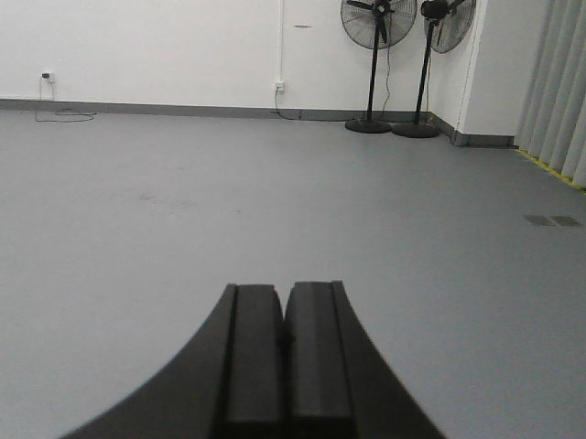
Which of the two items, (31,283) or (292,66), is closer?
(31,283)

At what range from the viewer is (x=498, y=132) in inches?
130.42

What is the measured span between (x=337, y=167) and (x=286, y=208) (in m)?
0.73

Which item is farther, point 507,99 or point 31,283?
point 507,99

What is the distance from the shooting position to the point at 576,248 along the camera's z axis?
1.99 m

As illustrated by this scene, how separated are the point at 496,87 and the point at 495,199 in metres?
1.12

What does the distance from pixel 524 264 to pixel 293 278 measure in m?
0.96

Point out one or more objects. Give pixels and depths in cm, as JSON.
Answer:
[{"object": "white wall", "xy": [166, 47], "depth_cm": 384.1}]

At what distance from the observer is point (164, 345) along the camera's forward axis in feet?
4.50

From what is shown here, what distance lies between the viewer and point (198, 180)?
2623 millimetres

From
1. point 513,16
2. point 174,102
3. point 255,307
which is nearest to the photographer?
point 255,307

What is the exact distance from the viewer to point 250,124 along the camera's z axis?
12.522ft

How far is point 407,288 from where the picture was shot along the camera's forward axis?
168.1 centimetres

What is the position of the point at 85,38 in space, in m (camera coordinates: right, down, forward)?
(-1.656, -1.353, 3.836)

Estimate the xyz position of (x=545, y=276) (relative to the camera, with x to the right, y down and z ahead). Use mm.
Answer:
(1024, 302, 1776)

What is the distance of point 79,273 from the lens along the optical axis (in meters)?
1.72

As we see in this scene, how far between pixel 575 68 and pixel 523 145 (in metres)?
0.69

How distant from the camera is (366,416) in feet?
0.29
